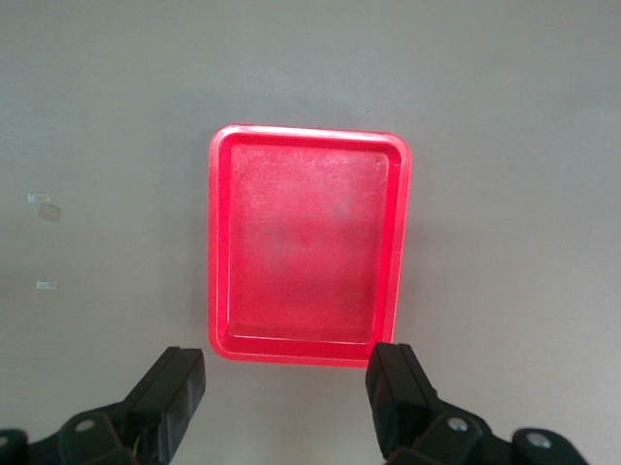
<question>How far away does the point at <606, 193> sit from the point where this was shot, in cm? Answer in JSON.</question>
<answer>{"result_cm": 51.9}</answer>
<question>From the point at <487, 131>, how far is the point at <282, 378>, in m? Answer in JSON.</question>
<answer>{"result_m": 0.467}</answer>
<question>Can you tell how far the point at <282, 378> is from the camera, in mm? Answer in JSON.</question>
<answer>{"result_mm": 580}</answer>
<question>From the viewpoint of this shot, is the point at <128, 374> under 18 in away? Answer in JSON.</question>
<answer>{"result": false}</answer>
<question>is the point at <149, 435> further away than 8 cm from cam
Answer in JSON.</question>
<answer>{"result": true}</answer>
